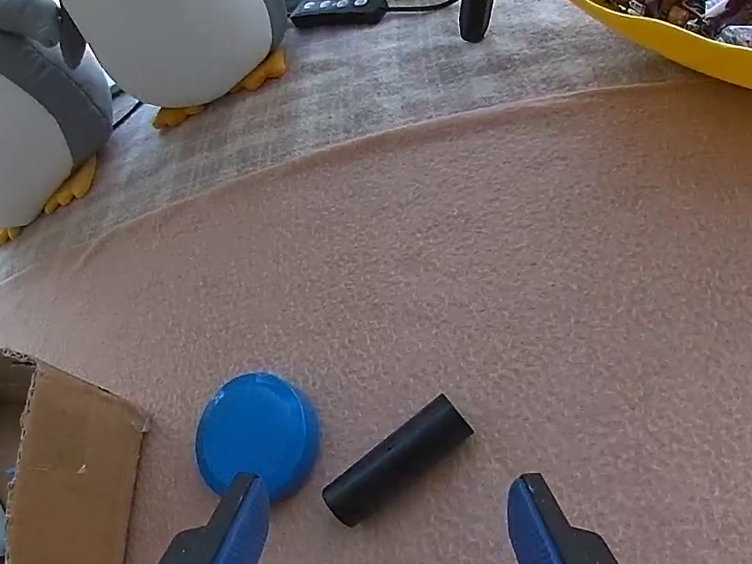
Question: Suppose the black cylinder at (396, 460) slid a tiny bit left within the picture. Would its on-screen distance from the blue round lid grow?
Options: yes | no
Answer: no

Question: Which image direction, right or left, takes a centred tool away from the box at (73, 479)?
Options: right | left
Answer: right

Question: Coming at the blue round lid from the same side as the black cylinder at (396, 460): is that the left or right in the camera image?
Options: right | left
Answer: right

